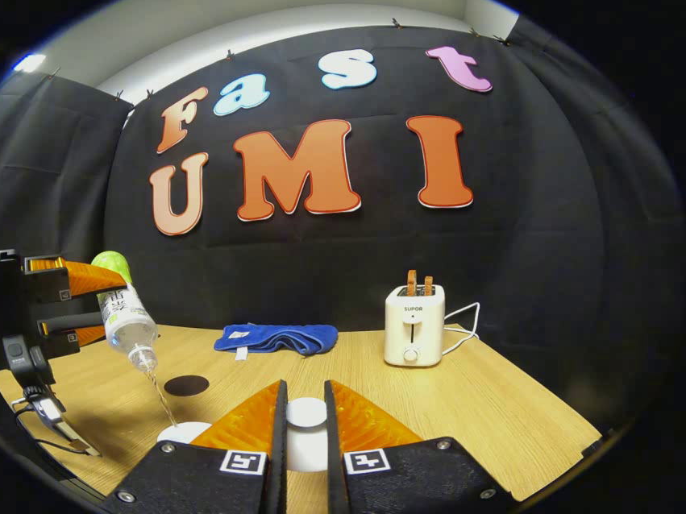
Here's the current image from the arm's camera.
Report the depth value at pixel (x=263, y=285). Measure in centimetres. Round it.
75 centimeters

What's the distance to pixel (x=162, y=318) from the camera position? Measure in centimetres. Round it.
82 centimeters

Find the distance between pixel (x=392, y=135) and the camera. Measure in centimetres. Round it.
63 centimeters

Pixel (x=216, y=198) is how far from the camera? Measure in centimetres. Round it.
74 centimeters

